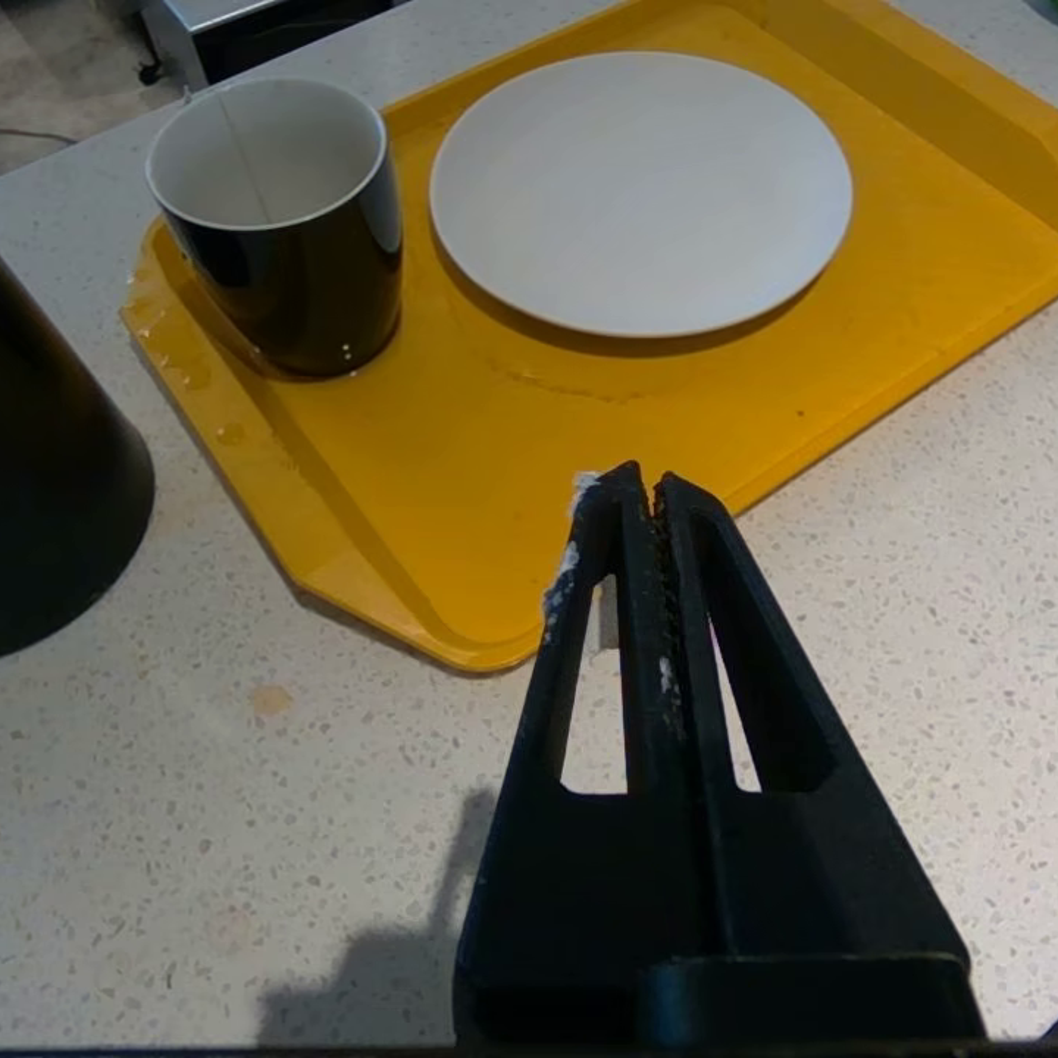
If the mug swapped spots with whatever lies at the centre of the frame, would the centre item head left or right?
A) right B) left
B)
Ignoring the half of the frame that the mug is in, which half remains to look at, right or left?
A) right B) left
A)
